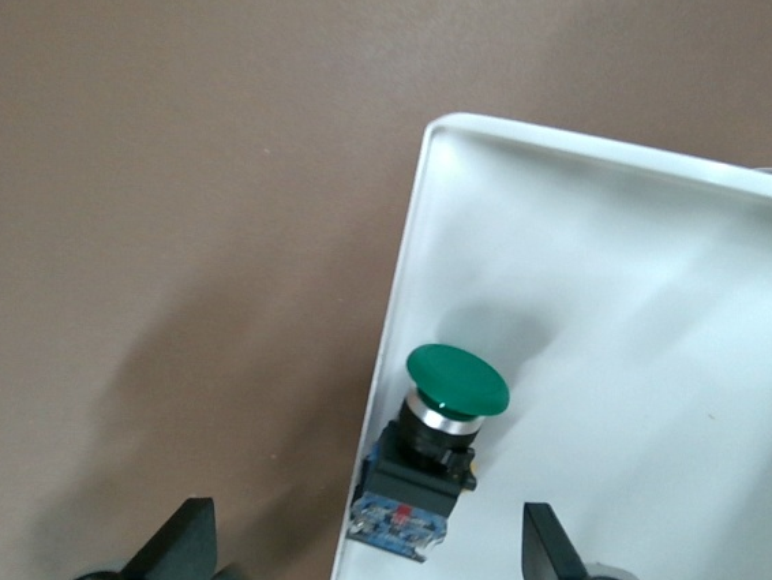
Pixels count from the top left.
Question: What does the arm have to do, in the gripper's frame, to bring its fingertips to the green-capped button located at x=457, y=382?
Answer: right 2.9 cm / up 3.5 cm / forward 3.1 cm

